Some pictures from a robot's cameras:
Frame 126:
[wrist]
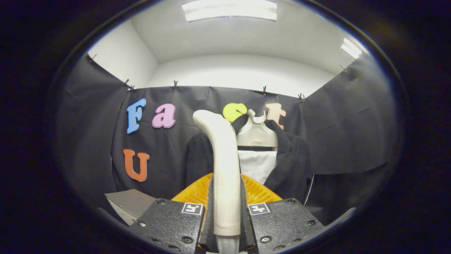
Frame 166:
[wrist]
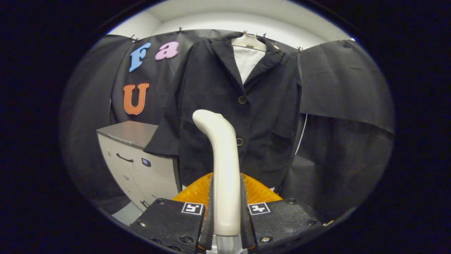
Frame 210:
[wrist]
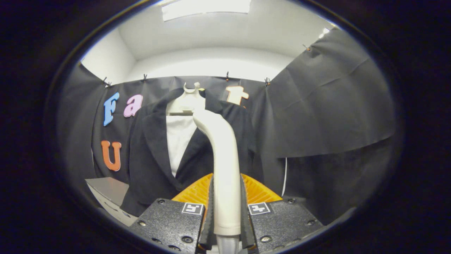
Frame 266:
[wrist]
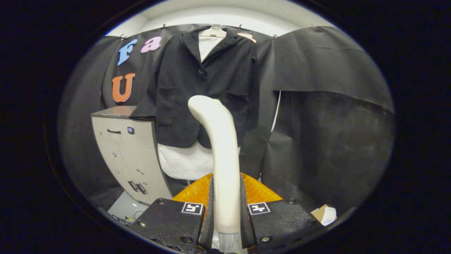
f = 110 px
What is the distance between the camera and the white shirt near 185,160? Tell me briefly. It's roughly 42.2 cm from the lens.
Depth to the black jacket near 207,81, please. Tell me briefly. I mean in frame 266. That's 37.5 cm.
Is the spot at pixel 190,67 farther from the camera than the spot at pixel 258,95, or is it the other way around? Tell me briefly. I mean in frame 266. The spot at pixel 258,95 lies farther out.
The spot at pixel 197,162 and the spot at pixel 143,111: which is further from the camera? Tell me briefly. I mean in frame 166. Farther: the spot at pixel 143,111
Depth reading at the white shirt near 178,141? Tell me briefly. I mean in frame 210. Approximately 26.9 cm.
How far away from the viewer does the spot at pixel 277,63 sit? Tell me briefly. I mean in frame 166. 29.5 cm, roughly.
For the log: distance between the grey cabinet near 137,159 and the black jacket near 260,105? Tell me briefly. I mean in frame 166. approx 47.3 cm
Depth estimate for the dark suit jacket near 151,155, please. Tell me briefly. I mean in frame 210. Maybe 23.4 cm.
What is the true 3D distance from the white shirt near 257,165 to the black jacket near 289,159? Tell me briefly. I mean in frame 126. Best guess: 9.8 cm.
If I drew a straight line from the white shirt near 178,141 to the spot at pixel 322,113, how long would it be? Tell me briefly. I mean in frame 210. About 59.6 cm, straight-line.
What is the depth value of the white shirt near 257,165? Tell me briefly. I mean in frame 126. About 28.2 cm from the camera.
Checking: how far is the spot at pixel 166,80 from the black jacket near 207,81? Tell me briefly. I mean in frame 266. About 16.5 cm apart.
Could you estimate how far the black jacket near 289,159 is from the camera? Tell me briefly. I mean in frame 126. 28.0 cm.
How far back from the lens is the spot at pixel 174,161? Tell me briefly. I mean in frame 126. I'd say 68.8 cm.
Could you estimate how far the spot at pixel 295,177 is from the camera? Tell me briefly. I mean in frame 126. About 26.2 cm from the camera.
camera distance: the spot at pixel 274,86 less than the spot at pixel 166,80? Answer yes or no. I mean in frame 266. No
